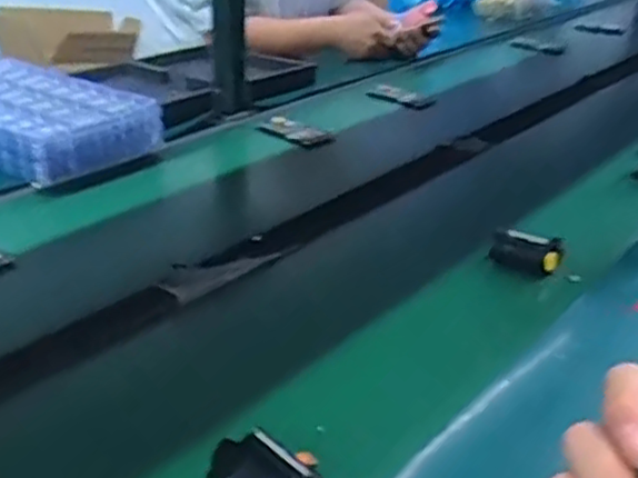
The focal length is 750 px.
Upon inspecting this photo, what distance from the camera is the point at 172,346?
82.0 cm

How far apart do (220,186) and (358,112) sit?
344 mm

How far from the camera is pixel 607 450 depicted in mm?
296

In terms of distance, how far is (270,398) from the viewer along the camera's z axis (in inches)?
33.50

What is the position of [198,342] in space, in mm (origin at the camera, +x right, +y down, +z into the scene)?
(-133, 115, 826)

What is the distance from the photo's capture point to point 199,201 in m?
1.23

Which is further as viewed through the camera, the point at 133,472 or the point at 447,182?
the point at 447,182

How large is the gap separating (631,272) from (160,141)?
2.149 ft

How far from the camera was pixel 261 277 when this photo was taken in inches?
34.30

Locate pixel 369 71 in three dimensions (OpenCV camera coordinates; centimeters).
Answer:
(11.1, -36.7, 167.8)

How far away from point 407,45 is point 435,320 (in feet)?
3.14

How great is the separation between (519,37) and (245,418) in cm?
126.0

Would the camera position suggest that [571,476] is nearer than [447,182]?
Yes

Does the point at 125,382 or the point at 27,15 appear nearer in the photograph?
the point at 125,382

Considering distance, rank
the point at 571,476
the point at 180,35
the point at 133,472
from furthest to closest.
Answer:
the point at 180,35 > the point at 133,472 > the point at 571,476

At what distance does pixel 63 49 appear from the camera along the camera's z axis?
2.35m

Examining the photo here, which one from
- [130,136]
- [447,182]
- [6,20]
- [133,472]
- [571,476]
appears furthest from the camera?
[6,20]

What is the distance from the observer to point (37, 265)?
32.80 inches

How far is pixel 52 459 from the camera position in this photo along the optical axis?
782 millimetres

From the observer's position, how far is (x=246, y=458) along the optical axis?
1.795ft

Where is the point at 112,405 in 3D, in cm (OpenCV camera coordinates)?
(-22.4, 18.1, 80.7)

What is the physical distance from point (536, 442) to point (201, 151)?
76.7 centimetres

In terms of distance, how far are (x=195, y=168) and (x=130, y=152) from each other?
0.17 metres
